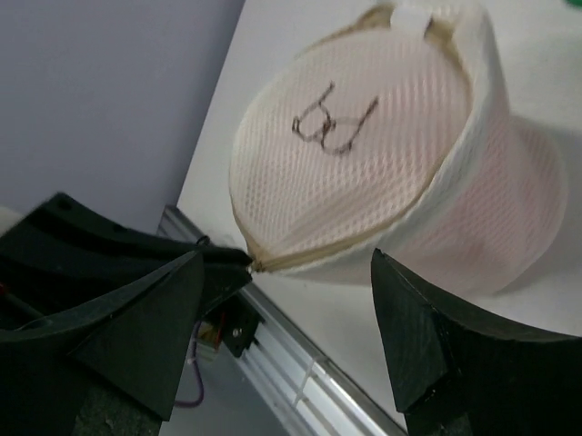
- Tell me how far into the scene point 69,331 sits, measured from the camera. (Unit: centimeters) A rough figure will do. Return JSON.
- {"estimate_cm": 7}
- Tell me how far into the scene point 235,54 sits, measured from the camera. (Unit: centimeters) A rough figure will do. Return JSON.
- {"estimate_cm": 65}
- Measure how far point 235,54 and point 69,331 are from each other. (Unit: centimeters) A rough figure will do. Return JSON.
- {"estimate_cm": 67}
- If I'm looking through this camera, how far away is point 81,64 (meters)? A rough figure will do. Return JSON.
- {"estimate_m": 0.58}
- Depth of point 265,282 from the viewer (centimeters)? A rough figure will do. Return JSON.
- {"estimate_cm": 48}
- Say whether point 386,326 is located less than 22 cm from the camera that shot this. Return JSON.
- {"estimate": true}
